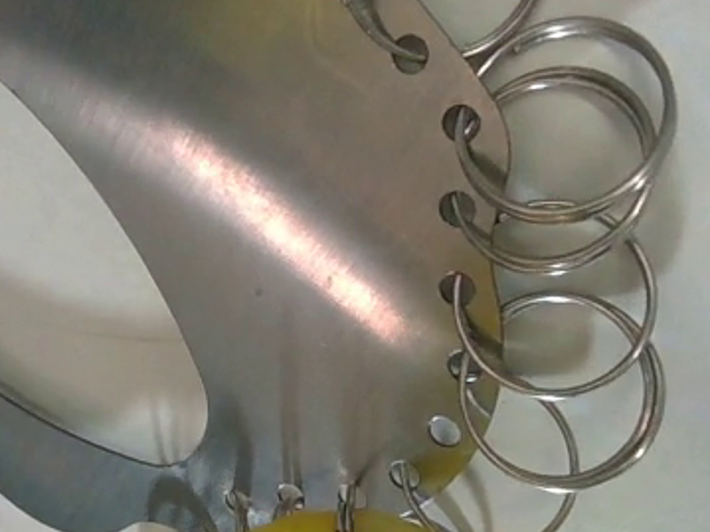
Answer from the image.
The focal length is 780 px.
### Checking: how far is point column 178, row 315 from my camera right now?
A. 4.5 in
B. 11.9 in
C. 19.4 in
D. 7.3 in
A. 4.5 in

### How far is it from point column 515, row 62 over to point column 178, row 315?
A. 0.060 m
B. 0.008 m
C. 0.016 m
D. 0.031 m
A. 0.060 m

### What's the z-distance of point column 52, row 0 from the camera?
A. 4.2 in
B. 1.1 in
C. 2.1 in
A. 4.2 in

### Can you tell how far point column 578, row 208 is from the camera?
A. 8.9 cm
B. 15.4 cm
A. 8.9 cm

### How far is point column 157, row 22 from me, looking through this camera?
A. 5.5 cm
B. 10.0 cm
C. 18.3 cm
B. 10.0 cm

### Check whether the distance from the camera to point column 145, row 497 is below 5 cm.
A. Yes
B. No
B. No

